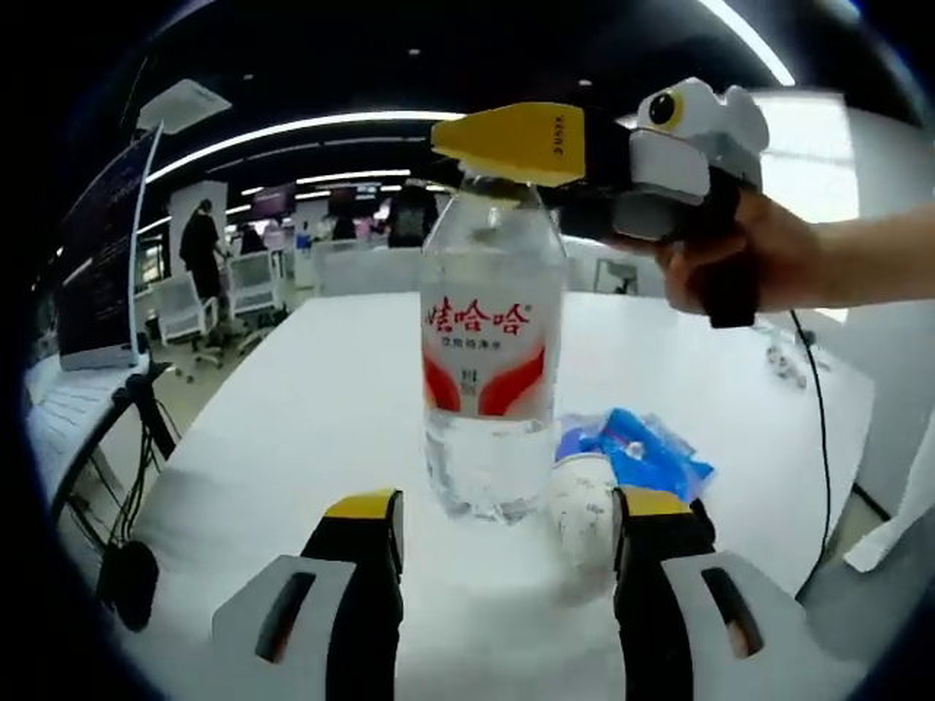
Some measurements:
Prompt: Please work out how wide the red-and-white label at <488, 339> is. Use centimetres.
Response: 4.7 centimetres or so.

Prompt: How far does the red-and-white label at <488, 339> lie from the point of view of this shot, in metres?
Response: That's 0.100 metres.

